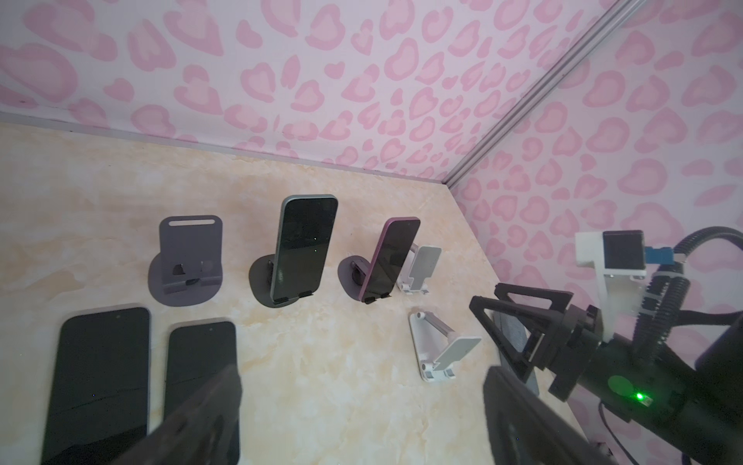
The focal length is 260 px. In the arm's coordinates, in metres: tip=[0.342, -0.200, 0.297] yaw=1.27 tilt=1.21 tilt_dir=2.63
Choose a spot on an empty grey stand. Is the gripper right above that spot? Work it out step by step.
Empty grey stand: pixel (188, 249)
Spot straight below the gripper: (232, 438)
Error right in the picture ≈ -0.103 m
Error up in the picture ≈ 0.151 m
Picture right, in the arm's axes = (cos(yaw), sin(yaw)) = (cos(1.27), sin(1.27)) = (0.296, 0.955)
Picture up, in the arm's axes = (-sin(yaw), cos(yaw)) = (-0.955, 0.296)
Move = error right * picture right + error up * picture up = -0.103 * (0.296, 0.955) + 0.151 * (-0.955, 0.296) = (-0.175, -0.054) m
Target = tip + move = (0.342, -0.200) + (-0.175, -0.054) = (0.167, -0.254) m
Distance to move = sqrt((-0.175)^2 + (-0.054)^2) = 0.183 m
Lined up (within 0.02 m)? 0.183 >= 0.02, so no
